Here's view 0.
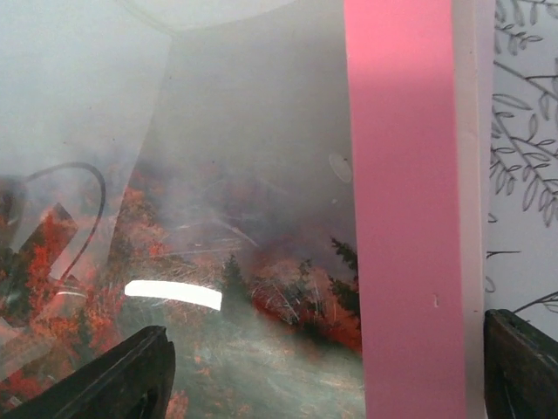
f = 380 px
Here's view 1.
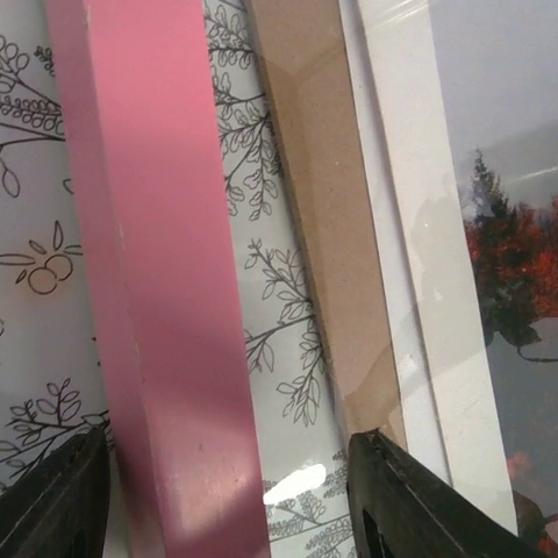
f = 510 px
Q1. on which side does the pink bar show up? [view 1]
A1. left

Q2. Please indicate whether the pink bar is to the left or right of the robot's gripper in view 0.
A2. right

